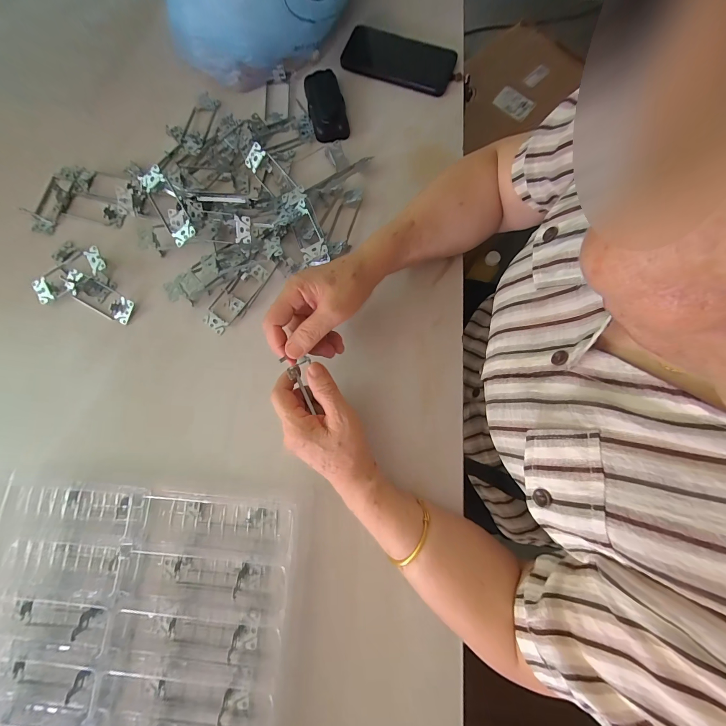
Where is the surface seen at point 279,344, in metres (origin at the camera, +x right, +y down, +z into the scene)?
(-0.083, -0.018, 0.315)

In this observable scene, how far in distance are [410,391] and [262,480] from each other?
0.203 metres

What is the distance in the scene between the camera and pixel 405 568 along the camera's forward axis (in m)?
0.309

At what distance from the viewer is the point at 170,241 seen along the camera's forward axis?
1.390 feet

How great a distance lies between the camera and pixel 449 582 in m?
0.296

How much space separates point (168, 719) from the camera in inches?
12.07

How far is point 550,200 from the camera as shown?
0.318m

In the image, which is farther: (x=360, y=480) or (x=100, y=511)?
(x=100, y=511)

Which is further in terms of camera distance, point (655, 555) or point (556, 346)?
point (556, 346)

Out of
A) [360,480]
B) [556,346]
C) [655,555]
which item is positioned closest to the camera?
[655,555]

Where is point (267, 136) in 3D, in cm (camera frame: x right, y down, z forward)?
(-14.0, -33.1, 45.9)

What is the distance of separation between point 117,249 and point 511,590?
62.7cm

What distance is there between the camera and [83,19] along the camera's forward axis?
0.436 m

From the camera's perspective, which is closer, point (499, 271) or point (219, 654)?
point (219, 654)

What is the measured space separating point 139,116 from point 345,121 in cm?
34.5

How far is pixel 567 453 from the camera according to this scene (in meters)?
0.221

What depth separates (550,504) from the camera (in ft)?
0.745

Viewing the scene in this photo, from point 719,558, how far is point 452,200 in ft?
1.167

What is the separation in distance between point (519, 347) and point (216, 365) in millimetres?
355

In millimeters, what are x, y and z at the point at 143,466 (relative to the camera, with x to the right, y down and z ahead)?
(-268, 126, 383)

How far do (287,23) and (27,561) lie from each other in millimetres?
732

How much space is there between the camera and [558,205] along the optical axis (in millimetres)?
272

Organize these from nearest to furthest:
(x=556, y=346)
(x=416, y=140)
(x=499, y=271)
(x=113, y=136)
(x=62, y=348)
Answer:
1. (x=556, y=346)
2. (x=62, y=348)
3. (x=416, y=140)
4. (x=113, y=136)
5. (x=499, y=271)
